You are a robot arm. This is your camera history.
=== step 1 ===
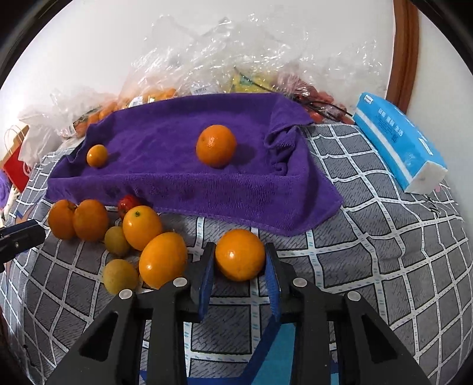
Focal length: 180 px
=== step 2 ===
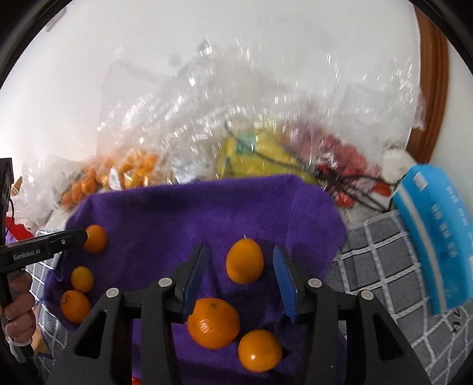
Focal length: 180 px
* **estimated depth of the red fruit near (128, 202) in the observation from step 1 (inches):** 5
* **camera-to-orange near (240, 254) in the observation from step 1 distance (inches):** 4
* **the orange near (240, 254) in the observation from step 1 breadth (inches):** 1
